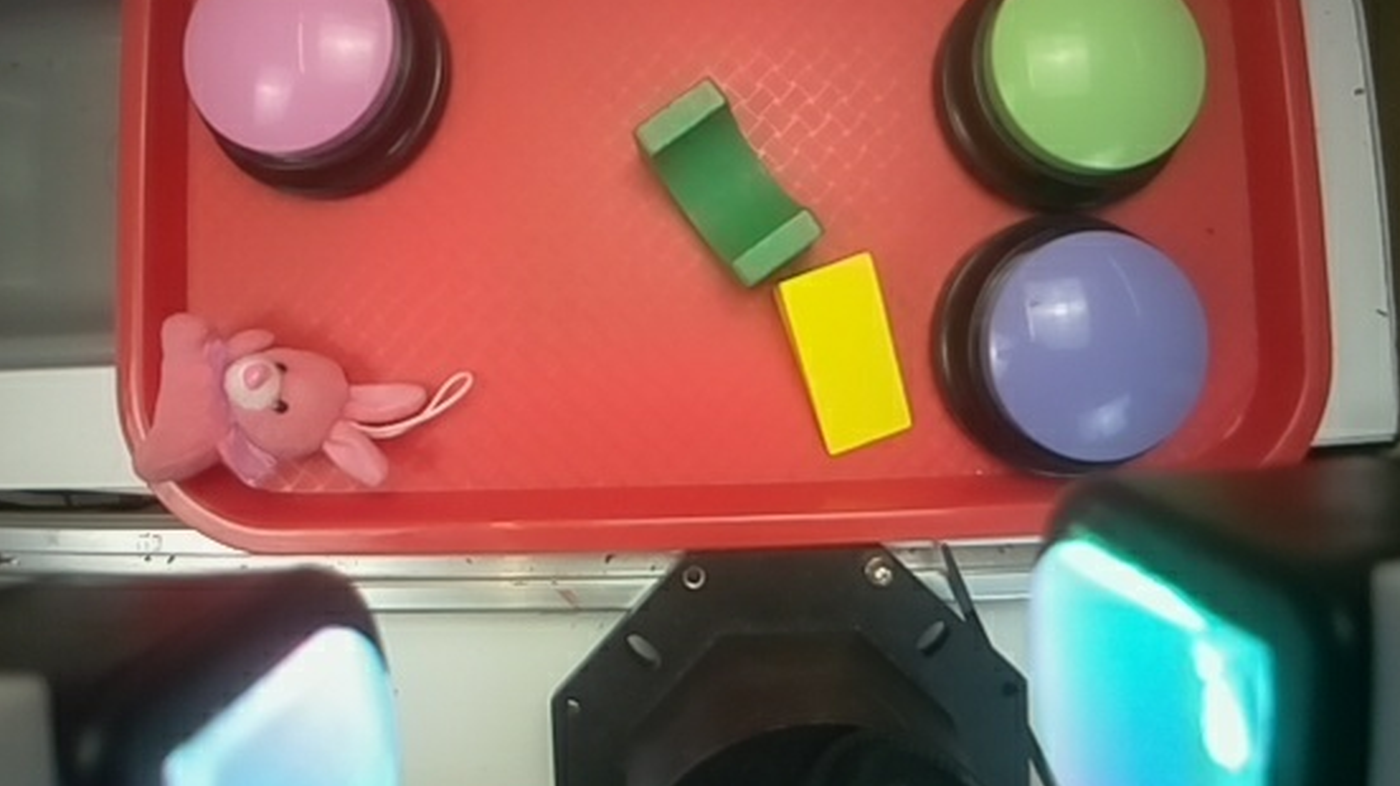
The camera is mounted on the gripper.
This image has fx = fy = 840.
### Measure the width of the block from the image.
Options: 3.0 centimetres | 6.3 centimetres
3.0 centimetres

### Tell me the distance between the camera and the block.
Options: 17.6 centimetres | 27.0 centimetres
27.0 centimetres

